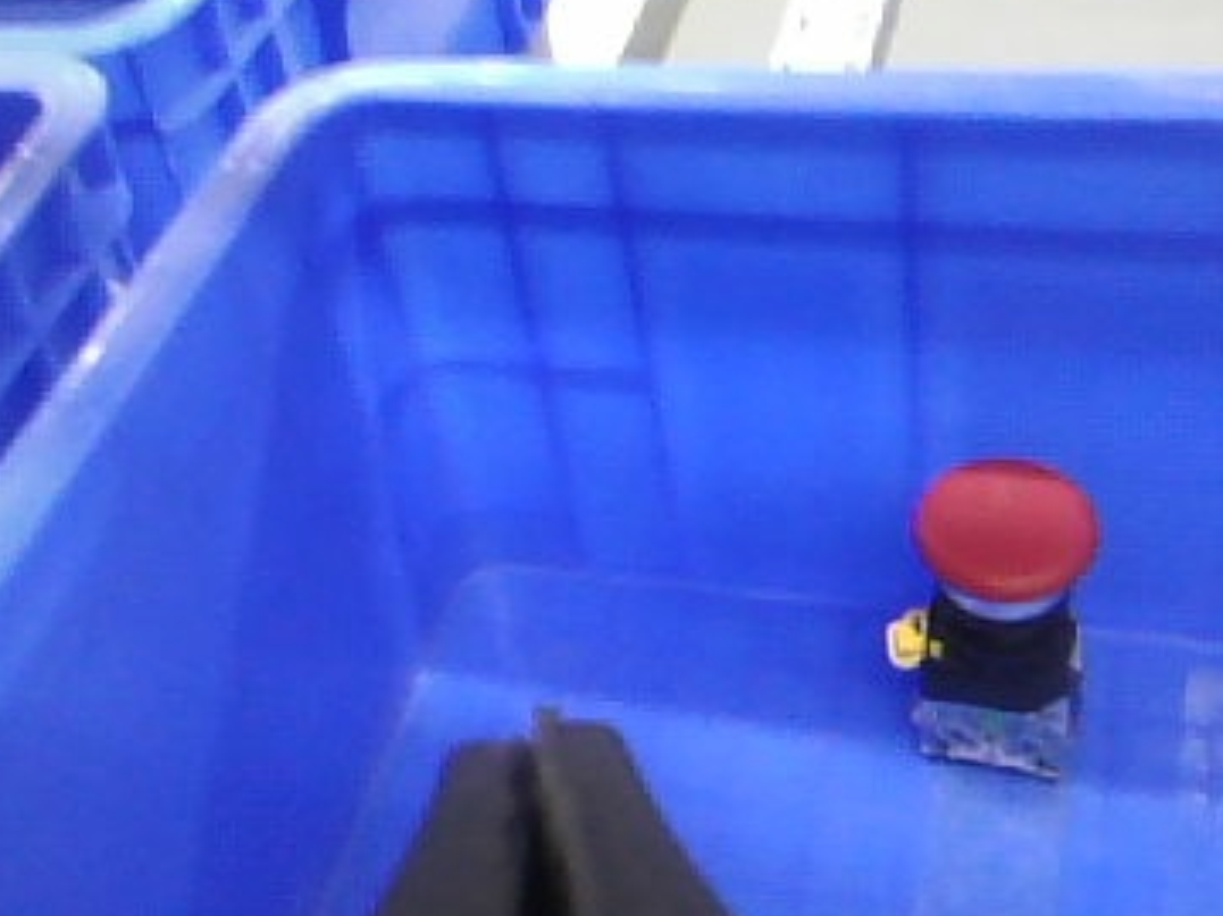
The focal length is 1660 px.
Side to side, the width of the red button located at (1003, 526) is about 1.4 inches.
